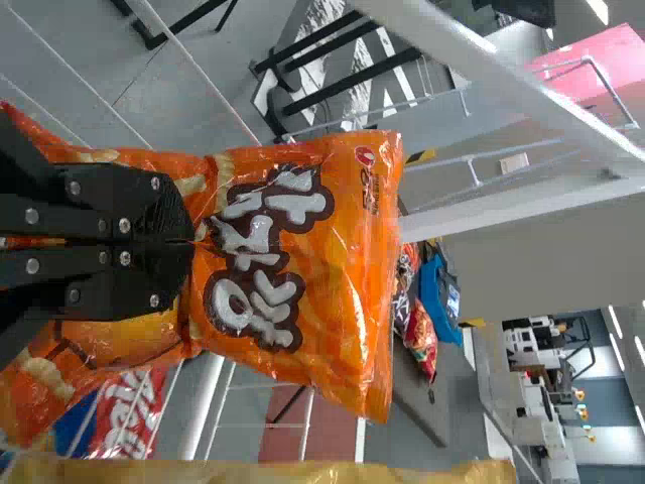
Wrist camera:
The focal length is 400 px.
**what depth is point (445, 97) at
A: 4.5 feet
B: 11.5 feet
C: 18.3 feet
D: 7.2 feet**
D

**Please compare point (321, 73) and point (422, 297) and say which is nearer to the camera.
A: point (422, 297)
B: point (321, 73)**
A

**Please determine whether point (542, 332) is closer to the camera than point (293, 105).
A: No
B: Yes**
A

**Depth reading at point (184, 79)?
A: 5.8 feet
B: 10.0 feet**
A

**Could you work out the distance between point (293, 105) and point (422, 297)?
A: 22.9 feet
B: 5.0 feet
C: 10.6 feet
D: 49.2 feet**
B

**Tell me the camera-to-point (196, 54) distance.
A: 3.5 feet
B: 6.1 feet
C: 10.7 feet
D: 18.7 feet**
B

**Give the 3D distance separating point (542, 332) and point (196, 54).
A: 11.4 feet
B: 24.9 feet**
B

